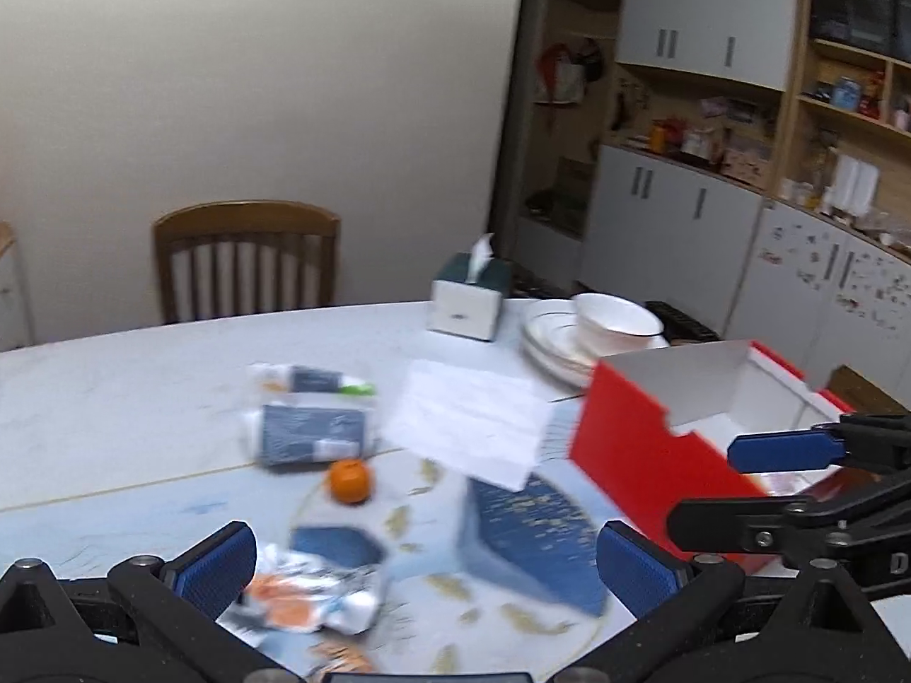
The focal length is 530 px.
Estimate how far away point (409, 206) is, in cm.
138.5
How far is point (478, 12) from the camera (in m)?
1.142
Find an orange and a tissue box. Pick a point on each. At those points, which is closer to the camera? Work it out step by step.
Orange: at (348, 479), depth ≈ 40.9 cm
Tissue box: at (466, 310), depth ≈ 68.4 cm
Comparison: 40.9 < 68.4
Closer to the camera: orange
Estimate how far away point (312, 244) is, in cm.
125.5
